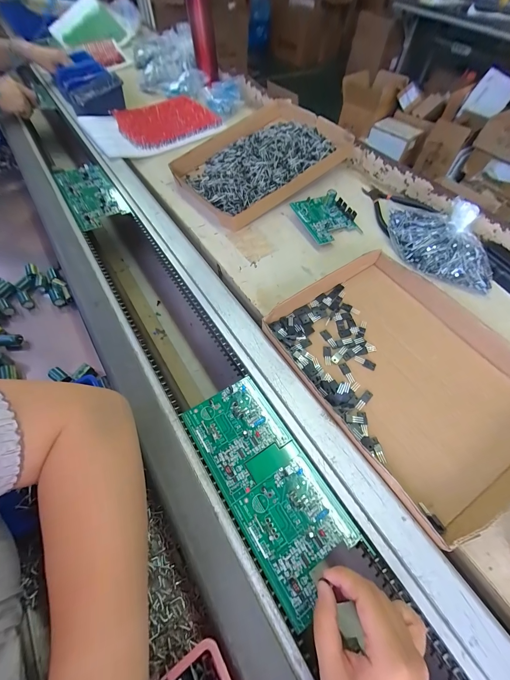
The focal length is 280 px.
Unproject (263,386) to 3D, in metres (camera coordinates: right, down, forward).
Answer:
(0.010, 0.058, 0.344)

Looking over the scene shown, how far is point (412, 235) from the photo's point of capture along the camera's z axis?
0.458 m

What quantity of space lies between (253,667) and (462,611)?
178mm

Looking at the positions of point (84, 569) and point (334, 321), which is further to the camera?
point (334, 321)

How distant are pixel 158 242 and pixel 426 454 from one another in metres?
0.495

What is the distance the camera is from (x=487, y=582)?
26.7cm

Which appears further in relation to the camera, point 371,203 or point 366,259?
point 371,203

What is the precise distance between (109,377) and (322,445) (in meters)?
0.262

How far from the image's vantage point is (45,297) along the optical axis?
0.492 m

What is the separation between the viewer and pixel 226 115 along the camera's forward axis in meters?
0.774

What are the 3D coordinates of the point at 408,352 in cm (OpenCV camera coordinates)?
(20.7, 1.7, 37.4)

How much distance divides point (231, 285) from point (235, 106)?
66.6 centimetres

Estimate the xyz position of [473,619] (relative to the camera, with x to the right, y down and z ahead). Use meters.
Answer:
(0.181, 0.231, 0.230)

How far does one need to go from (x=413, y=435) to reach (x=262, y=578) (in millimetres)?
219

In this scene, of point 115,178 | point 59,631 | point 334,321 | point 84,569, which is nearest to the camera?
point 59,631

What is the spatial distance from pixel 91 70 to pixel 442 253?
120.0 cm

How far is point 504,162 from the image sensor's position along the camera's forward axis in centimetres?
193.3

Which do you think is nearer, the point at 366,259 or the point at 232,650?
the point at 232,650

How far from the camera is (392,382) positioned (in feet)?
1.160

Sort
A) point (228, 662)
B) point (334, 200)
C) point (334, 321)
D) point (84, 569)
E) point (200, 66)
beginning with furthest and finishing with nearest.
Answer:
point (200, 66)
point (334, 200)
point (334, 321)
point (228, 662)
point (84, 569)

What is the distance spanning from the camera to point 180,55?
1007 mm

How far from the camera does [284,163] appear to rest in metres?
0.559

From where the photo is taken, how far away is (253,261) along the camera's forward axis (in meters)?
0.480
